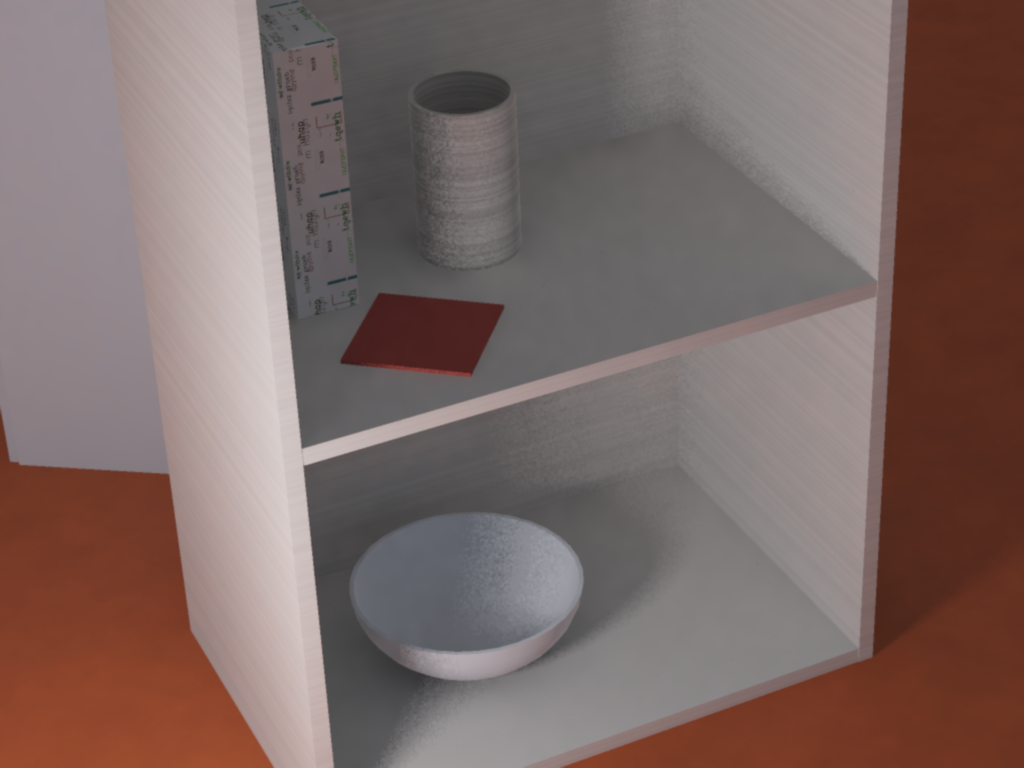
the bowl at x=467, y=594/the tile at x=423, y=334 farther from lens = bowl
lens-to-box at x=308, y=158 distance (meters) = 1.44
further back: the point at x=701, y=359 or the point at x=335, y=247 = point at x=701, y=359
distance the box at x=308, y=158 to the bowl at x=467, y=594 (meters) = 0.41
farthest of the point at x=292, y=441 and the point at x=351, y=547 = point at x=351, y=547
depth of the point at x=212, y=34 (meters) = 1.27
straight-line distance the point at x=335, y=247 to the tile at x=423, y=334 (meters) = 0.08
depth of the point at x=880, y=21 (meters) = 1.43
